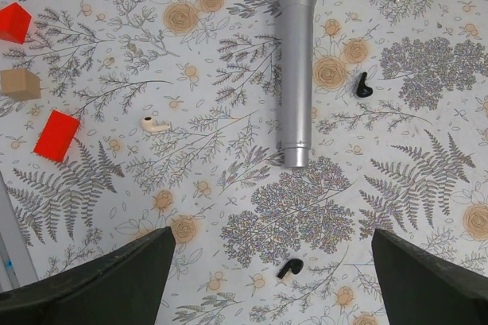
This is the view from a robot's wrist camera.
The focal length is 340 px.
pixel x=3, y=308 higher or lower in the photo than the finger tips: lower
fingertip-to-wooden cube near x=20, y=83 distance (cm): 36
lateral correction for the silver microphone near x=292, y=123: right
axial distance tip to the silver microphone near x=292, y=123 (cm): 20
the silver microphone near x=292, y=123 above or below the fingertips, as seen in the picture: above
